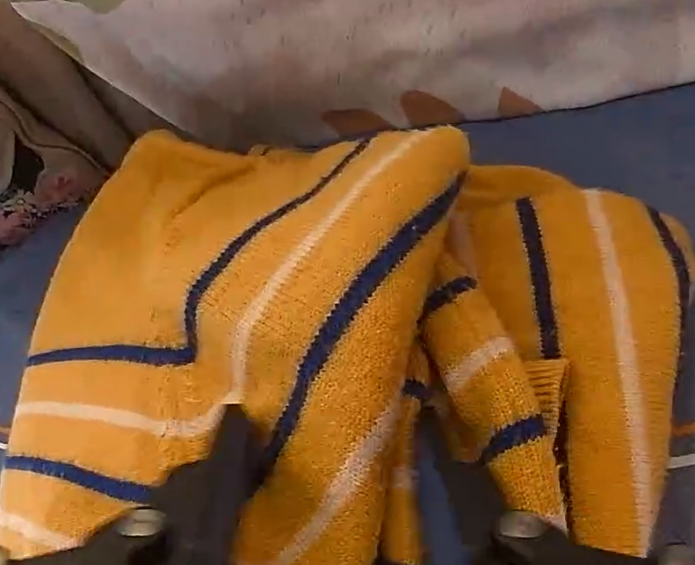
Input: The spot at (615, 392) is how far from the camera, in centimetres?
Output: 12.4
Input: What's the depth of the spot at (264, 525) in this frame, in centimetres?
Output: 9.6
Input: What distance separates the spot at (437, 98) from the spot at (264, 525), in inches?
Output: 7.6
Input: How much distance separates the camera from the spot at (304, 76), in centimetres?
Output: 22.9
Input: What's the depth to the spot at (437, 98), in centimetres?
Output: 22.8
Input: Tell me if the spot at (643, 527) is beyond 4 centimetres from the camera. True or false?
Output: true
